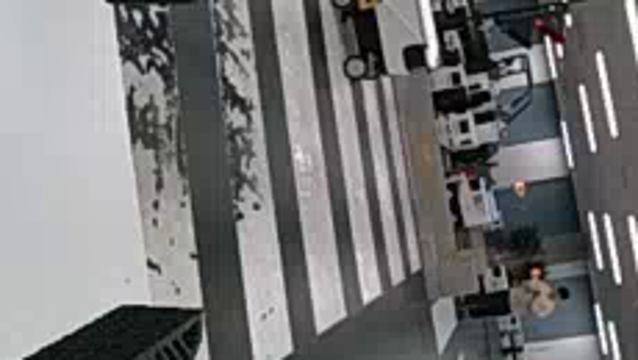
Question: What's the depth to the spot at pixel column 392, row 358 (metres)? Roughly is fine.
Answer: I'd estimate 4.63 m.

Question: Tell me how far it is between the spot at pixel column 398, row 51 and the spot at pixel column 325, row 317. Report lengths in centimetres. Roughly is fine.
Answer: They're about 212 cm apart.

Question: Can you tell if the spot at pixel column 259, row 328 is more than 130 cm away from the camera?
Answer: yes

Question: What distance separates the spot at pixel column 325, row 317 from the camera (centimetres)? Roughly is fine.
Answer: It's about 338 cm away.

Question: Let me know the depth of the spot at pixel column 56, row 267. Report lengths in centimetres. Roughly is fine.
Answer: Approximately 53 cm.

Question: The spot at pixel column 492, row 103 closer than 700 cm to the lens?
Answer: no

